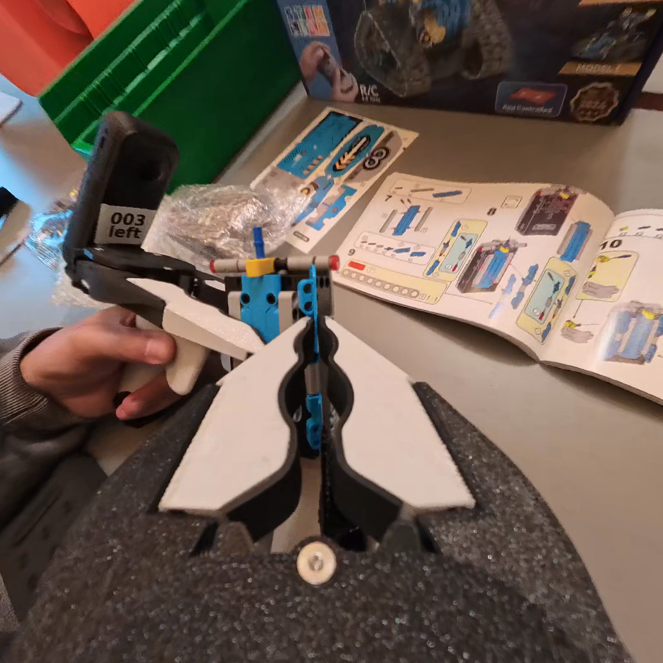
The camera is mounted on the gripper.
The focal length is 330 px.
Compute the depth of pixel x=657, y=117 in camera coordinates. Answer in mm. Leave out the unit.
=> 280
Depth estimate for pixel x=622, y=599, please. Answer in mm. Leave out the unit.
=> 159
Camera distance of pixel x=229, y=213? Answer in mm. Leave out the unit.
=> 301
What's the depth to pixel x=48, y=318? Answer in mm. Leave out the unit.
=> 378
Quick one: depth of pixel x=648, y=49? Answer in mm. Leave out the unit.
=> 239
pixel x=41, y=309 further from lens than pixel x=58, y=642
=> yes
Taking depth into account, what's the distance between pixel x=622, y=599 and pixel x=41, y=309? Answer in mm. Leave out the unit.
=> 571
